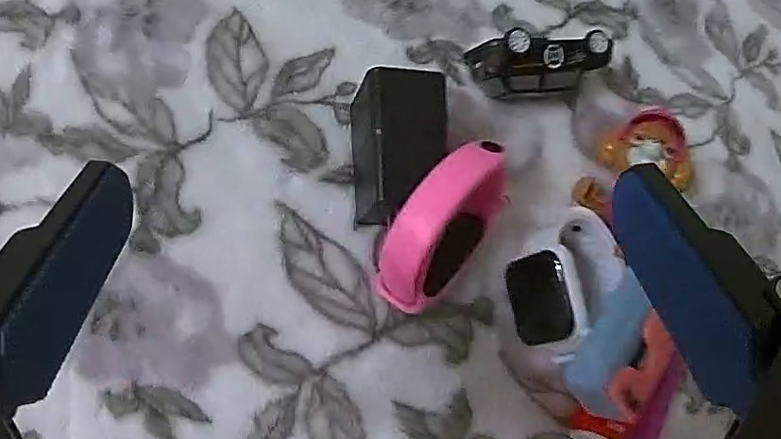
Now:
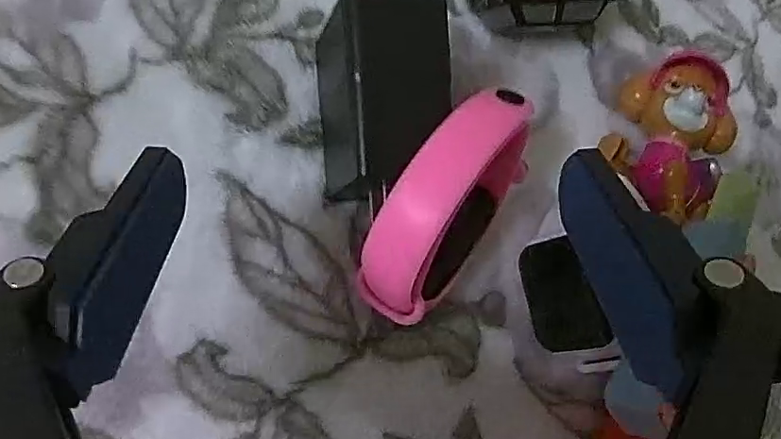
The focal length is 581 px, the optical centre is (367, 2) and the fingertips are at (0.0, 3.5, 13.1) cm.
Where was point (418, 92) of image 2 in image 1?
[422, 144]
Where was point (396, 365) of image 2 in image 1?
[405, 349]
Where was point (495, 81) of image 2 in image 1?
[485, 135]
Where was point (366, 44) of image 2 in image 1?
[385, 109]
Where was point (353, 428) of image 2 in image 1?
[370, 396]
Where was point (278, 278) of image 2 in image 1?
[317, 279]
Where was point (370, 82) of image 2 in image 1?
[387, 137]
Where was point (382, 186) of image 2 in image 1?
[394, 212]
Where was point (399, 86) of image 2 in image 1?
[408, 139]
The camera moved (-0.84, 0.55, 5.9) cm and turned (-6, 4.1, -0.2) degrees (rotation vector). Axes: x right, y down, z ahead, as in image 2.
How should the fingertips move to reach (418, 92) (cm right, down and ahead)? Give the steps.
In image 1: (422, 144)
Lens distortion: small
Corrected for the turn = (422, 144) rotated by (6, -4.1, 0.2) degrees = (379, 81)
Parallax in x = 379 - 418 = -39 px
Pixels from centre = 379 - 367 = 12 px
Depth = (focal length × move right - pixels from centre × move ahead) / parallax = (581 × (-0.84) - 12 × 5.9) / (-39) = (-488.04 - 70.8) / (-39) = -558.84 / (-39) = 14.3 cm
Right of the camera = (x - centre x) × depth / focal length = (418 - 367) × 14.3 / 581 = 1.3 cm
Down from the camera = (y - centre y) × depth / focal length = (92 - 2) × 14.3 / 581 = 2.2 cm
From the fingertips = (right, down, depth) - fingertips = (1.3, 2.2, 14.3) - (0.0, 3.5, 13.1) = (1.3, -1.3, 1.2) cm
If I closed now, would that point be between the fingertips? no
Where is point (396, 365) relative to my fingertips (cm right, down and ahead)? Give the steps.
In image 1: (405, 349)
Lens distortion: noticeable, but triangulation still works here
Corrected for the turn = (405, 349) rotated by (6, -4.1, 0.2) degrees = (361, 271)
Parallax in y = 271 - 365 = -94 px
Pixels from centre = 271 - 2 = 269 px
Depth = (focal length × move down - pixels from centre × move ahead) / parallax = (581 × 0.55 - 269 × 5.9) / (-94) = (319.55 - 1587.1) / (-94) = -1267.55 / (-94) = 13.5 cm
Right of the camera ≈ 0.8 cm
Down from the camera ≈ 9.8 cm
From the fingertips = (right, down, depth) - fingertips = (0.8, 9.8, 13.5) - (0.0, 3.5, 13.1) = (0.8, 6.3, 0.4) cm
If I closed now, would that point be between the fingertips? no
